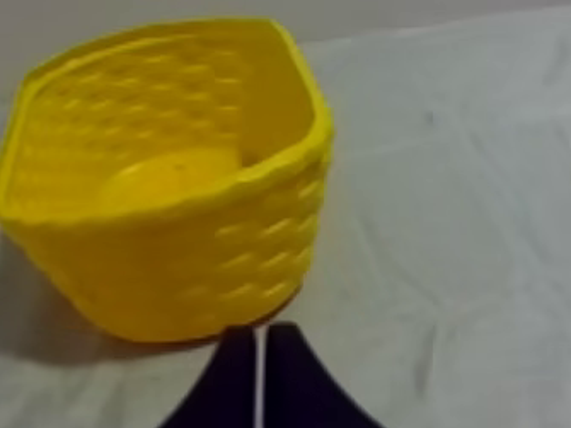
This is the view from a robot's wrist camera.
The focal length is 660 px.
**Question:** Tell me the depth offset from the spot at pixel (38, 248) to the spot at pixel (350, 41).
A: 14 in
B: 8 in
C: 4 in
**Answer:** A: 14 in

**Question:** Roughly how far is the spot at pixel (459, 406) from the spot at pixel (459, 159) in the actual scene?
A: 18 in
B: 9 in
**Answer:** B: 9 in

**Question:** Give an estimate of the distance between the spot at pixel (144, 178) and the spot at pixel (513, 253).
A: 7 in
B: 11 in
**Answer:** B: 11 in

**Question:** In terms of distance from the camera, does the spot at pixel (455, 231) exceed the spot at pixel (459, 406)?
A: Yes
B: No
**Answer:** A: Yes

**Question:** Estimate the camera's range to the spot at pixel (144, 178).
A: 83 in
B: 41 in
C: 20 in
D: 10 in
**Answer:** C: 20 in

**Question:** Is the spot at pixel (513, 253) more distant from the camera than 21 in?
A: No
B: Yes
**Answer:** A: No

